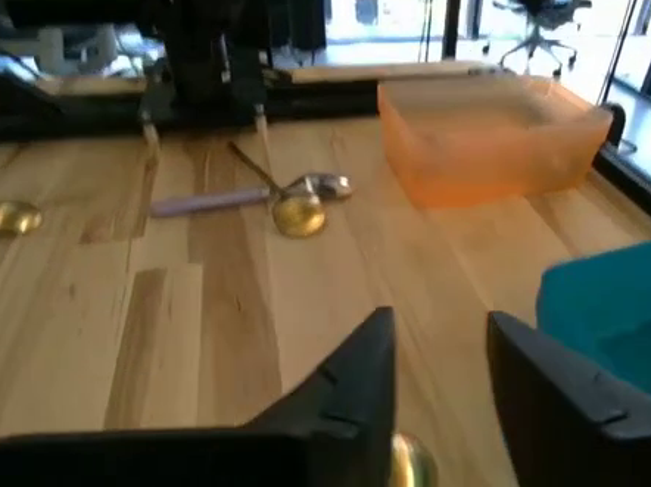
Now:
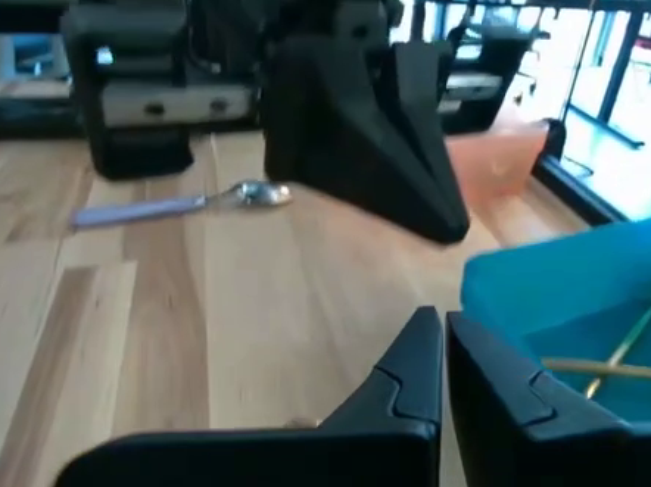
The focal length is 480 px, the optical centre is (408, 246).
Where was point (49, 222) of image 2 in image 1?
[118, 222]
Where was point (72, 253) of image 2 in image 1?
[142, 255]
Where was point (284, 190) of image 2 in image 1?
[345, 182]
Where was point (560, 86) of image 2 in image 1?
[603, 58]
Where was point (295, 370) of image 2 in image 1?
hidden
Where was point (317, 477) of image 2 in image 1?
on the gripper
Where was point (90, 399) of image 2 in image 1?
[172, 406]
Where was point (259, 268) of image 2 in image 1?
[322, 270]
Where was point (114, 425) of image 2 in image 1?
hidden
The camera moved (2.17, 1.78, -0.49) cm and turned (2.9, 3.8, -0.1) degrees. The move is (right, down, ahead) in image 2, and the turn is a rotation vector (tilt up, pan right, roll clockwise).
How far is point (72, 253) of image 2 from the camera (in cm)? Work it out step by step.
In image 1: (142, 255)
Lens distortion: small
Without the rotation = (142, 255) rotated by (-2.9, -3.8, 0.1) degrees = (98, 280)
Parallax in y = 280 - 253 = 27 px
Pixels from centre = 280 - 246 = 34 px
Depth = (focal length * move down - pixels from centre * move ahead) / parallax = (480 * 1.78 - 34 * (-0.49)) / 27 = (854.4 - (-16.66)) / 27 = 871.06 / 27 = 32.3 cm
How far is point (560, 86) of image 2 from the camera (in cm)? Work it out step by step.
In image 1: (603, 58)
Lens distortion: small
Without the rotation = (603, 58) rotated by (-2.9, -3.8, 0.1) degrees = (564, 90)
Parallax in x = 564 - 560 = 4 px, too small to triangulate
Depth by eye ≈ 346.5 cm
